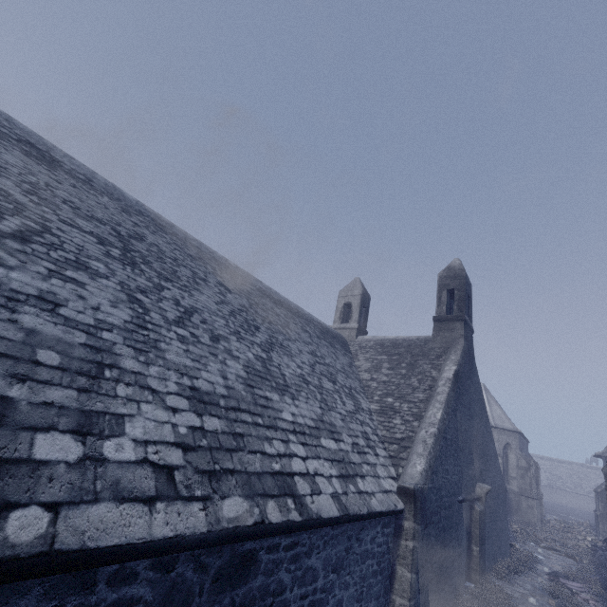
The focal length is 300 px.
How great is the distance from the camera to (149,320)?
4855mm

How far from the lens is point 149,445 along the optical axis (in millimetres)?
3189

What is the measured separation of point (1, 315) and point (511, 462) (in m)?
37.1

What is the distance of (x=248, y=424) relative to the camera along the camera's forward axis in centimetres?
470

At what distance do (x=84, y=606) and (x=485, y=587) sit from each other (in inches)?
521

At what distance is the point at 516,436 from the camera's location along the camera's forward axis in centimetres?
2922

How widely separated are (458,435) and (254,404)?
27.3 feet

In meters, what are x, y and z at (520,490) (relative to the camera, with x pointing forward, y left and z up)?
(27.56, -19.68, -17.01)

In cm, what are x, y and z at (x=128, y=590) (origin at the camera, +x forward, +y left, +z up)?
(254, 146, -240)

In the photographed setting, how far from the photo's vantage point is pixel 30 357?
9.75 ft

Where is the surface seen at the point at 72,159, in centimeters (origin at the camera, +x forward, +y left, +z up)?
(788, 600, 373)

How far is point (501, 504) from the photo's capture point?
1471 centimetres

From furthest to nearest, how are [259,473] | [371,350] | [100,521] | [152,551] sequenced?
1. [371,350]
2. [259,473]
3. [152,551]
4. [100,521]

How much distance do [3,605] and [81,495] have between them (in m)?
0.65

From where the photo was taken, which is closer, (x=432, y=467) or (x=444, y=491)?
(x=432, y=467)

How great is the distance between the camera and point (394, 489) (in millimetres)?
6715

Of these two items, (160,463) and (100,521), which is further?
(160,463)

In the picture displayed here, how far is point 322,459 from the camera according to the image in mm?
5516

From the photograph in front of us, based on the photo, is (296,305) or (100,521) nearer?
(100,521)

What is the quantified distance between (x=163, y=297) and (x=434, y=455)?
7.40 meters

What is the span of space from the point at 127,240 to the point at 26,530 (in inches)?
233

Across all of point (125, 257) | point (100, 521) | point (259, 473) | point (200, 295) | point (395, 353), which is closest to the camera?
point (100, 521)

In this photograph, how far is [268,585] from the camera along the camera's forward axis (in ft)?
12.1
